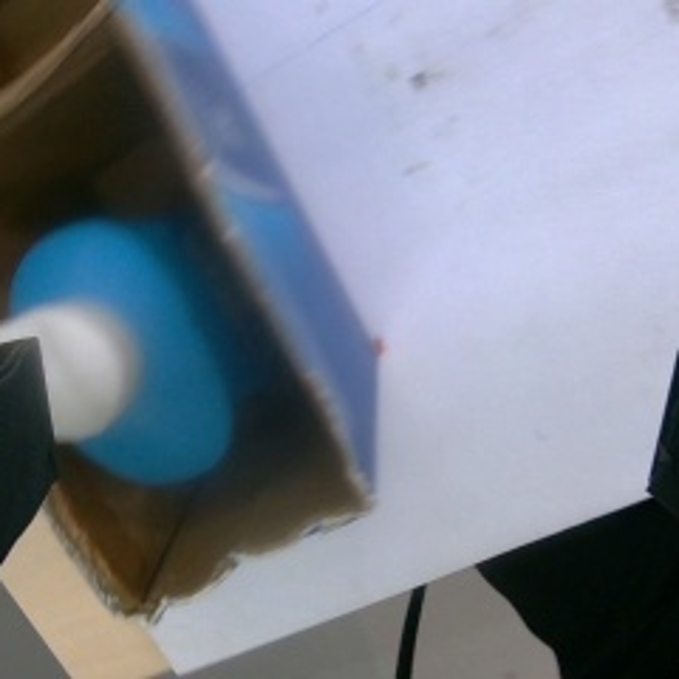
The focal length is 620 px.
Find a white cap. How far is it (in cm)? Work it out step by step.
Location: (89, 349)
Edges: (39, 310), (115, 416)
Size in the image = √((115 - 39)² + (416 - 310)²) = 130 px
True size ≈ 3.0 cm
Distance = focal length · true size / size in the image = 620 · 3.0 / 130 = 14.3 cm
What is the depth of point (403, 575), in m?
0.37
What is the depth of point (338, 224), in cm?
31.8
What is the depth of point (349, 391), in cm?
21.8
